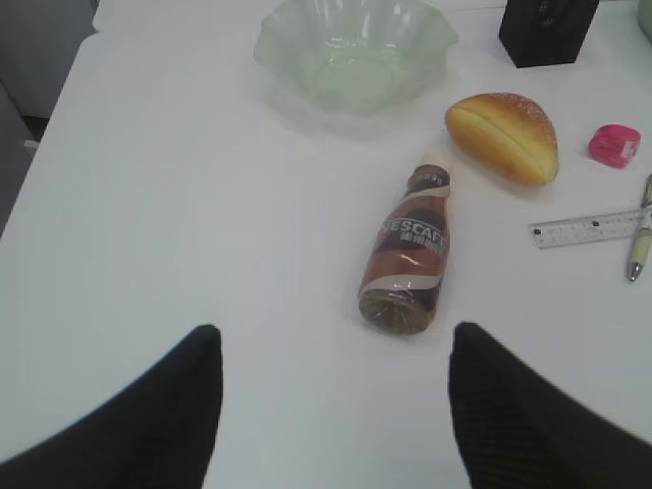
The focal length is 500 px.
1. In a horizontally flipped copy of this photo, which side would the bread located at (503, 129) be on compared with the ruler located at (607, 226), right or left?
right
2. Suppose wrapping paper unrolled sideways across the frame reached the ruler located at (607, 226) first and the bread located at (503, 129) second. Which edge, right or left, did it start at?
right
